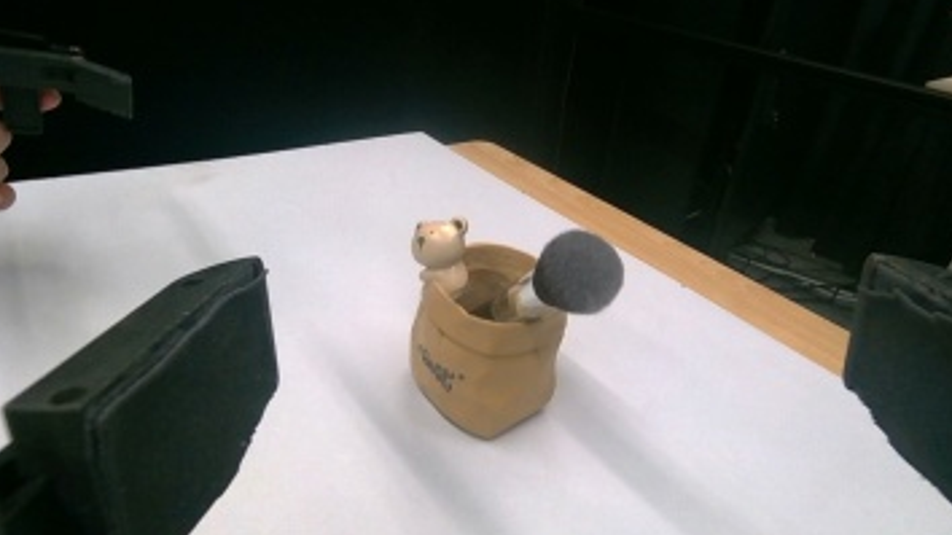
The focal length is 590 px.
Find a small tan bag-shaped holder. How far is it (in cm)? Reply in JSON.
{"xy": [482, 361], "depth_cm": 28.4}
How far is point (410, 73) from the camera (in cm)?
138.0
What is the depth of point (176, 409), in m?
0.065
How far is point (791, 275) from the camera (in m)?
1.896
